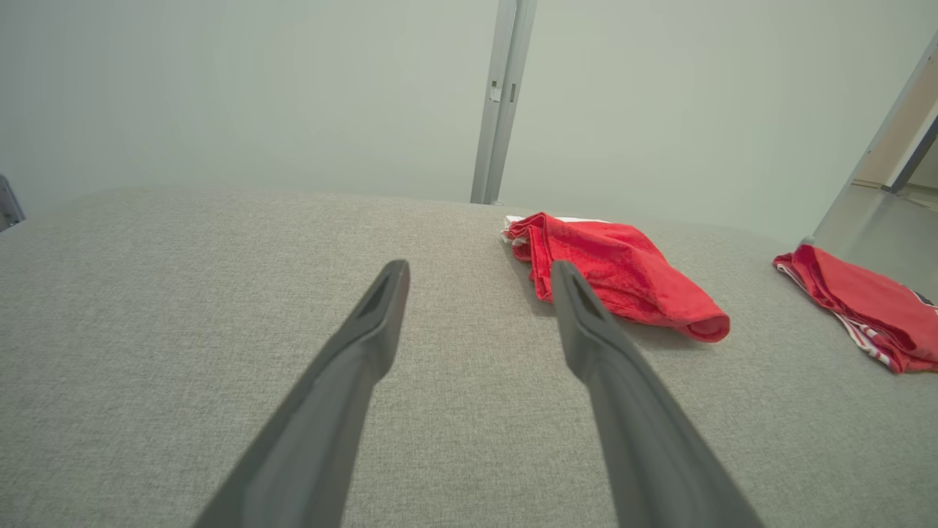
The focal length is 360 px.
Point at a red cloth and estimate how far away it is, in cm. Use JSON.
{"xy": [643, 288], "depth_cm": 28.0}
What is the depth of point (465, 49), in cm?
67.2
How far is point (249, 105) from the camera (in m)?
0.675
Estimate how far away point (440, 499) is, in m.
0.185
